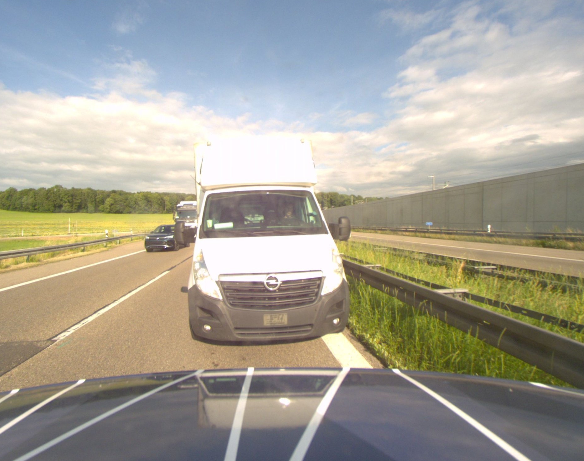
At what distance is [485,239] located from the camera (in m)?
24.3

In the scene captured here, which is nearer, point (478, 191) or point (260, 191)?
point (260, 191)

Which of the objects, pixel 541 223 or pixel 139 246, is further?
pixel 541 223

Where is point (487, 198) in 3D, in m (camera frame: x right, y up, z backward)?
(19.50, 3.29, -32.27)

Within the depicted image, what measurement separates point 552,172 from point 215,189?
31.2 m

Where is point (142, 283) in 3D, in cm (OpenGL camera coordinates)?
(-451, -157, -788)

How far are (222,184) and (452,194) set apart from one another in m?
38.5

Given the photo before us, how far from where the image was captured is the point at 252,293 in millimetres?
2996

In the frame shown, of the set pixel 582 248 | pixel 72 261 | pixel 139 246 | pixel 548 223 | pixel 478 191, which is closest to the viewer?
pixel 72 261

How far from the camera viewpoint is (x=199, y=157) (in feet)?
16.2

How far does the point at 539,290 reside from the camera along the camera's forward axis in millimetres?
4706

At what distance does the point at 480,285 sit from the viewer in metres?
5.66

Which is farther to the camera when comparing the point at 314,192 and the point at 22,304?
the point at 22,304

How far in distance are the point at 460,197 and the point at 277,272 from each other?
38.0 meters

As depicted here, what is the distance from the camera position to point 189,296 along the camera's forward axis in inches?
120

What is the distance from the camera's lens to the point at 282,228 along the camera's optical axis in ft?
16.3

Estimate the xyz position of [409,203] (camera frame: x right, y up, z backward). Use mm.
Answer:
(17130, 4054, -45700)

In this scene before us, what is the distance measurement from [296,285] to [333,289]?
0.54m

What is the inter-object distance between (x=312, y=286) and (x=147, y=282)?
257 inches

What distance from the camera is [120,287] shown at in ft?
23.7

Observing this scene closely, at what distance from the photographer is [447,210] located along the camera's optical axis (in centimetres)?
3787

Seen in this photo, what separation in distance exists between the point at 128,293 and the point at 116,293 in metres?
0.38

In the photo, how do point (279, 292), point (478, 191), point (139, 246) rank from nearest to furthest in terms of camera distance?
1. point (279, 292)
2. point (139, 246)
3. point (478, 191)
